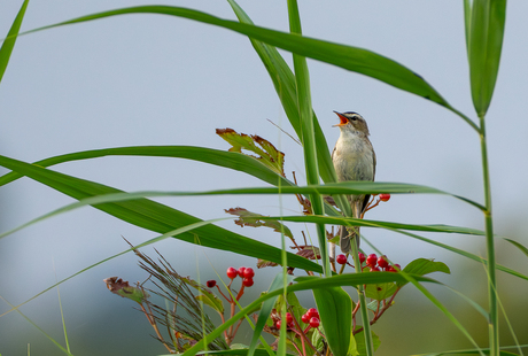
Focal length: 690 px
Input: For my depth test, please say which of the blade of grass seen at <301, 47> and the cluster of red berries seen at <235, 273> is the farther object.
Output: The cluster of red berries is the farther one.
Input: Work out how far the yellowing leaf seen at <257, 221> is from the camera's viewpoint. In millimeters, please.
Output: That's 643 millimeters.
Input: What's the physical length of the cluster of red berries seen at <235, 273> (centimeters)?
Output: I'd put the cluster of red berries seen at <235, 273> at 4.7 centimeters.
